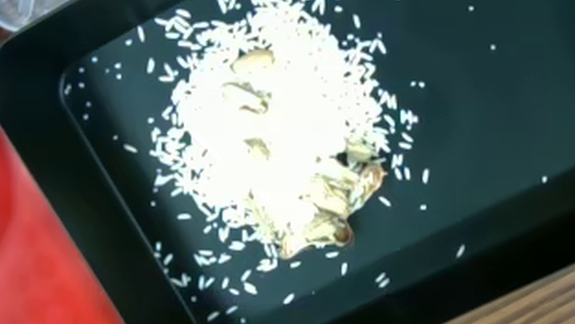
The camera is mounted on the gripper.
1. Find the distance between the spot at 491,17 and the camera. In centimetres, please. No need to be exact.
Roughly 26 cm.
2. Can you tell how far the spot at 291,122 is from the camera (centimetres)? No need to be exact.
Roughly 28 cm.
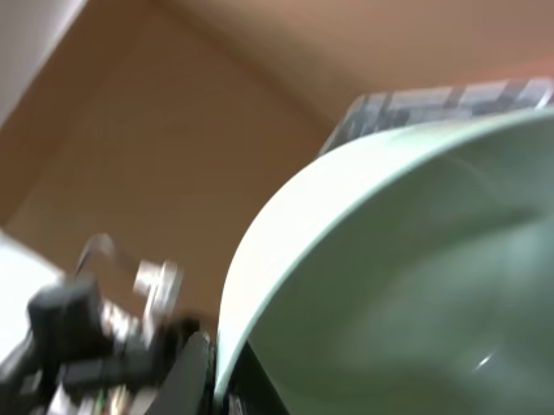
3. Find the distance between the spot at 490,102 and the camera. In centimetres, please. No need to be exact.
Roughly 49 cm.
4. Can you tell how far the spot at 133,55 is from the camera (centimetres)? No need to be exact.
Roughly 97 cm.
